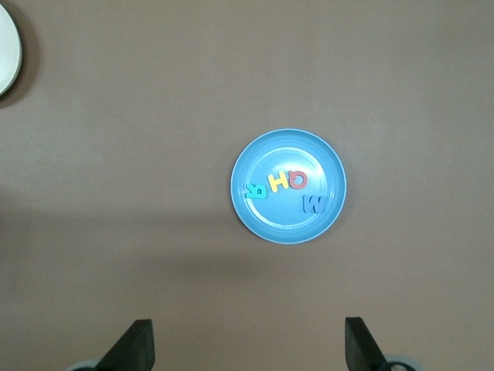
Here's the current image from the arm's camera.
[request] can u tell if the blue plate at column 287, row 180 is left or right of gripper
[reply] Right.
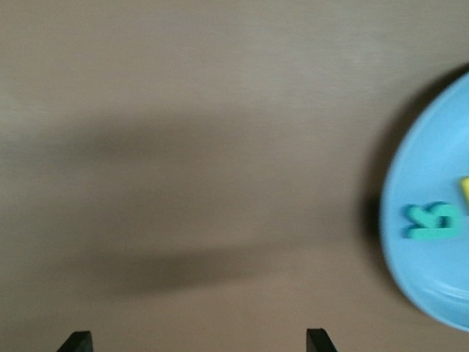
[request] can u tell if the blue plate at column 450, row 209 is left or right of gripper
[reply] Right.
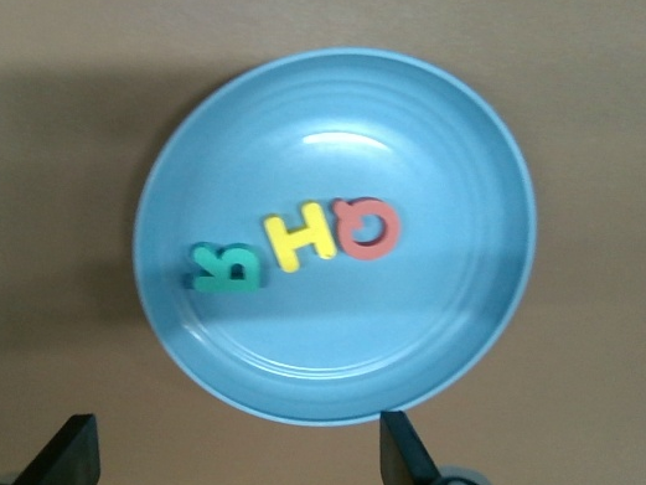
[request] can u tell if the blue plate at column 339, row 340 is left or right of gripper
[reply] Right.
